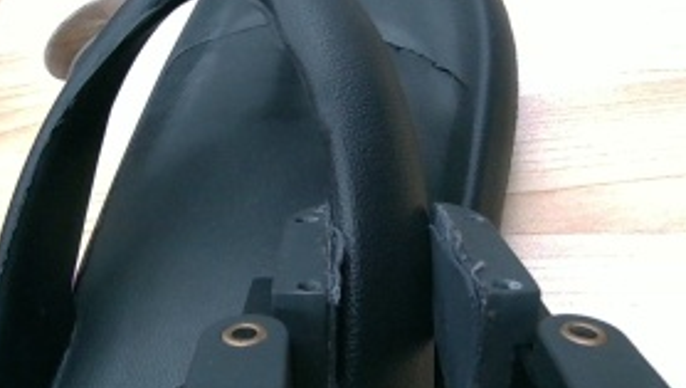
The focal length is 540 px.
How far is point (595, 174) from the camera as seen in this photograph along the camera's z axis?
148 millimetres

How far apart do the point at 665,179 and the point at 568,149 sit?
0.026 meters

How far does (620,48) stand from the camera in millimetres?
167

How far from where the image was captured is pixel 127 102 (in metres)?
0.215

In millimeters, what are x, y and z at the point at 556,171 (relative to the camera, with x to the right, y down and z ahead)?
(60, -6, 151)

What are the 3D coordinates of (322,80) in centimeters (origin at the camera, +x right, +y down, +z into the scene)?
(-0.4, -2.0, 9.7)

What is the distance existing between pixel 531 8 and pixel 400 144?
11.5 centimetres

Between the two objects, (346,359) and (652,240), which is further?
(652,240)

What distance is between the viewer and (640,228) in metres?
0.138

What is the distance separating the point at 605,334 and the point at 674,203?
0.292 ft

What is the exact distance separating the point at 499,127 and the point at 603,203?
0.121 feet

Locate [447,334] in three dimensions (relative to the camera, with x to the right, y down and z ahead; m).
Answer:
(0.017, 0.023, 0.085)

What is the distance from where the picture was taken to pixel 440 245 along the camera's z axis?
0.089m

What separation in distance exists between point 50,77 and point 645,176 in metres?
0.228

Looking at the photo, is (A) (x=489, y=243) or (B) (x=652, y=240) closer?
(A) (x=489, y=243)

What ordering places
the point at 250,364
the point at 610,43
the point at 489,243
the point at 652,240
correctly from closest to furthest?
1. the point at 250,364
2. the point at 489,243
3. the point at 652,240
4. the point at 610,43

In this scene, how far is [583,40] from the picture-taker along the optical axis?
17.2cm

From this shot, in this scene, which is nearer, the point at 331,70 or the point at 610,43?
the point at 331,70

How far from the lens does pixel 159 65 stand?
0.720ft

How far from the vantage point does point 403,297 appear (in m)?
0.089

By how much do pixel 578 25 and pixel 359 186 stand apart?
124 mm

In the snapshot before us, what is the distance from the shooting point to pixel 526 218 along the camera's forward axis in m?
0.147

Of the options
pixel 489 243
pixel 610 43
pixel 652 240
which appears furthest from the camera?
pixel 610 43
